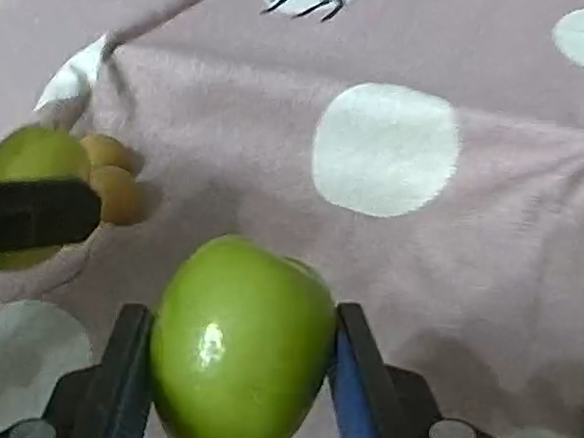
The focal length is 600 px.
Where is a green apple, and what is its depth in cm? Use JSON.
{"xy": [245, 320], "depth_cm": 9.9}
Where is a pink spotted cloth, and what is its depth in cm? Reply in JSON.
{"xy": [430, 2], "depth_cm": 36.8}
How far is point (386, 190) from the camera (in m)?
0.27
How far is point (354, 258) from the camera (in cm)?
25.1
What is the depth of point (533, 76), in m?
0.30
